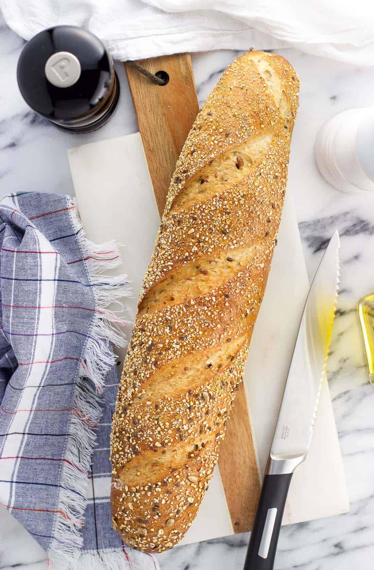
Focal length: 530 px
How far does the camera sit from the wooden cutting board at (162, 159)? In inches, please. 16.7
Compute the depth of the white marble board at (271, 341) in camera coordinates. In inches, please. 17.0
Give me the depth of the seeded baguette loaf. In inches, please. 14.6
